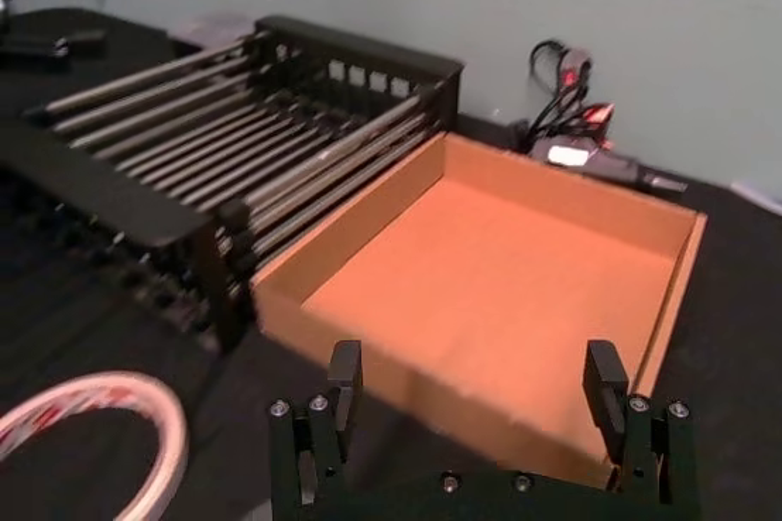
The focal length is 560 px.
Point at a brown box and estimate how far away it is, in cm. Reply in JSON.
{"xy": [474, 267], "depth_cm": 36.9}
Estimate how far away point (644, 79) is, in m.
0.458
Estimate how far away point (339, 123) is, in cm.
50.7
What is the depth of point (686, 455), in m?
0.144
